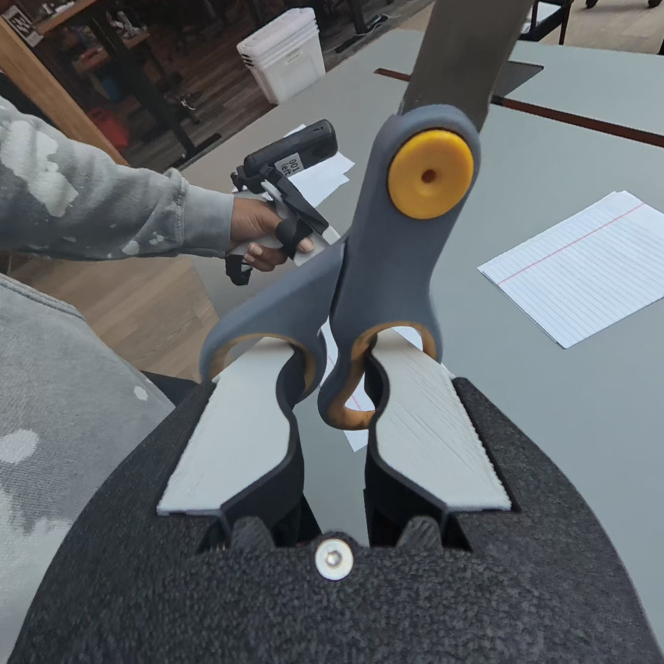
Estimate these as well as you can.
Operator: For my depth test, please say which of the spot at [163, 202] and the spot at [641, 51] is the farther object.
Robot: The spot at [641, 51].
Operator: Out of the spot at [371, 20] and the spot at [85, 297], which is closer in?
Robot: It's the spot at [85, 297].
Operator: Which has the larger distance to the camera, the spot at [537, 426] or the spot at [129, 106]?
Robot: The spot at [129, 106] lies farther out.
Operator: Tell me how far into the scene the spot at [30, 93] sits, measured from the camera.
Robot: About 2.03m.
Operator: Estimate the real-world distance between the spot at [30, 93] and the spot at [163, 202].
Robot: Estimated: 2.61m.
